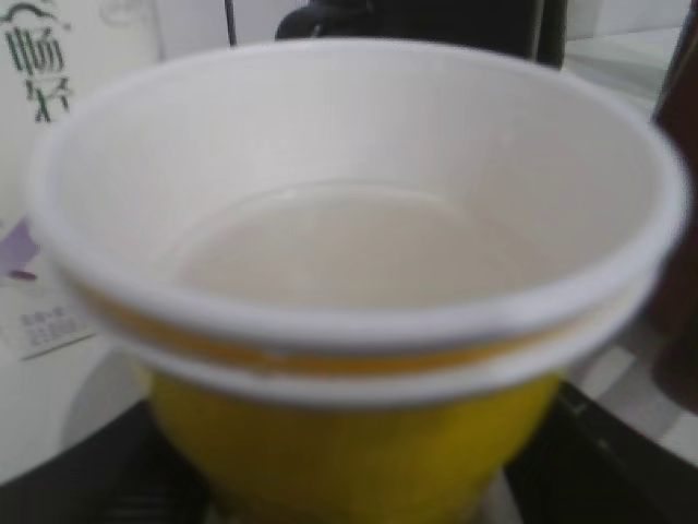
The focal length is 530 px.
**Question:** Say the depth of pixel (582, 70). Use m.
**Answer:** 0.365 m

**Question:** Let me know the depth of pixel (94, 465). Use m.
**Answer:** 0.074 m

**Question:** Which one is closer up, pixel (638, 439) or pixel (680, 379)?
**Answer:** Pixel (638, 439)

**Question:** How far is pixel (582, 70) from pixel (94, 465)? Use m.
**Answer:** 0.378 m

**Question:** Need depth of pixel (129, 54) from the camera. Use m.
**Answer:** 0.119 m

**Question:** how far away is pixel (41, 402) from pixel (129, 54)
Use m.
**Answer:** 0.084 m

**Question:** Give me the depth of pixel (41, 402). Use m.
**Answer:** 0.129 m

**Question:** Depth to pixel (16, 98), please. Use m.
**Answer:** 0.111 m

